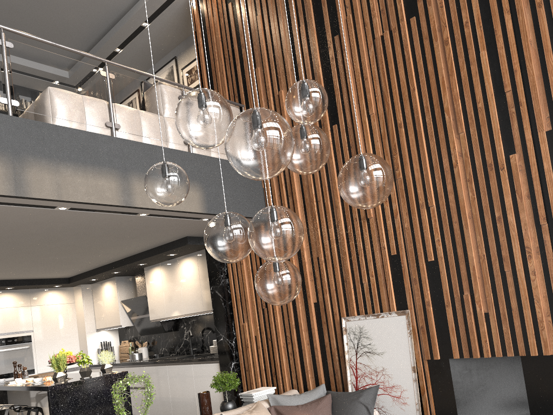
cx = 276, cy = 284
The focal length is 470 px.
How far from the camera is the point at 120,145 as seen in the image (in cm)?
406

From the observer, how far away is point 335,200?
468 cm

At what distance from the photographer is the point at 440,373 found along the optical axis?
4.05 m

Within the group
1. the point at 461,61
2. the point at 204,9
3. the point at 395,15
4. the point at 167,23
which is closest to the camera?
the point at 461,61

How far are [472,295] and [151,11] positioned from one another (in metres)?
5.47

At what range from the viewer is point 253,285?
5.51 metres

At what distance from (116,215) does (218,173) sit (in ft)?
3.78

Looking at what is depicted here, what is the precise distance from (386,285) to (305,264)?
934mm

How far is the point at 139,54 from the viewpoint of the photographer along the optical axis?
23.5 ft

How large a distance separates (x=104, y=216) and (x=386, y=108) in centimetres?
272

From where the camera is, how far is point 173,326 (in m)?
7.42

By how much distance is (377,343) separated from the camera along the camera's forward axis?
172 inches

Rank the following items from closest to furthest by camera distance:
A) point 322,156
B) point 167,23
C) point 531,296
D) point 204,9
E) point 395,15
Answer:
point 322,156, point 531,296, point 395,15, point 204,9, point 167,23

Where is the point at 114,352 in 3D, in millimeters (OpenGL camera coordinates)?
(-2897, -1209, -8468)

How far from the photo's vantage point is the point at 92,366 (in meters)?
8.01

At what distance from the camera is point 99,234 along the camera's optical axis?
16.3 feet

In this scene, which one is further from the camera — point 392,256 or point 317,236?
point 317,236

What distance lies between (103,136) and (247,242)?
2.47 metres

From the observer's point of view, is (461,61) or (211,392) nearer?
(461,61)

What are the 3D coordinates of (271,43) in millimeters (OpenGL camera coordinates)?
(-50, 2634, -5168)

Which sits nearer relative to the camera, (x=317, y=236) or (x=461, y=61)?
(x=461, y=61)

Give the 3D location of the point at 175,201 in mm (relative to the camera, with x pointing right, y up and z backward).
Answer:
(-417, 342, -1958)

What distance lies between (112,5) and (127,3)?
201mm
